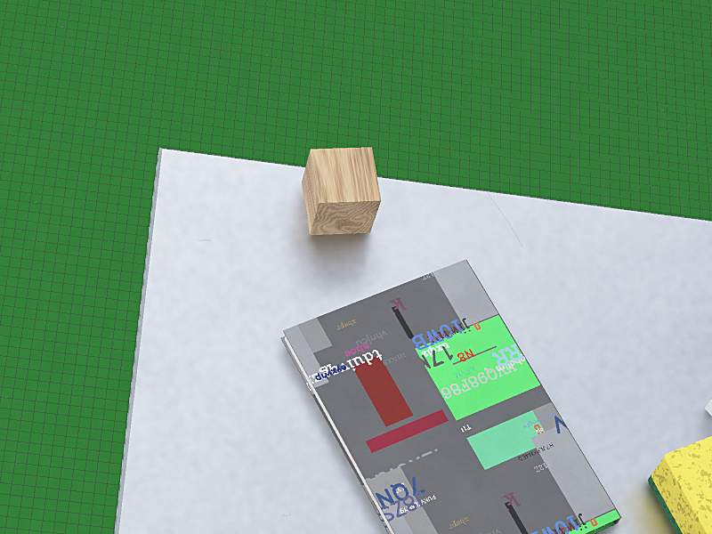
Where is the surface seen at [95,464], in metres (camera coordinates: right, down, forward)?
(-0.279, 0.211, 2.218)

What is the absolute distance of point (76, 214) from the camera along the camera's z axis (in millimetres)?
2366

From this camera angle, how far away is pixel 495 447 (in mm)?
1247

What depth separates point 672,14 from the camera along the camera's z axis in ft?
8.731

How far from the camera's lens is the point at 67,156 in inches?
94.59

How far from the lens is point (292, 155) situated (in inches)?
96.69

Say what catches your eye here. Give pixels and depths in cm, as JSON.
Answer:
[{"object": "book", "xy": [446, 414], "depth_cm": 125.3}]

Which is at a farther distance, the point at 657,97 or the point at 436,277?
the point at 657,97

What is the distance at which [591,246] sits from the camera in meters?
1.344

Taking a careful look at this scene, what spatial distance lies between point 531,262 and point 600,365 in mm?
82

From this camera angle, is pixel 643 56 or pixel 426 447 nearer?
pixel 426 447

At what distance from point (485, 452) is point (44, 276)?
1.161 m

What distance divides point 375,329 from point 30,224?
1145mm

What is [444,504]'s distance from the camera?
4.013ft

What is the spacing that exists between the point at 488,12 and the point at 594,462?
4.647ft

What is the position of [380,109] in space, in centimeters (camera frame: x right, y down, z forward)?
(3.0, -19.2, 251.1)

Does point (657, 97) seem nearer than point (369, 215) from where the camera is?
No

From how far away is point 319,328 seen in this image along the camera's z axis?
1267 mm
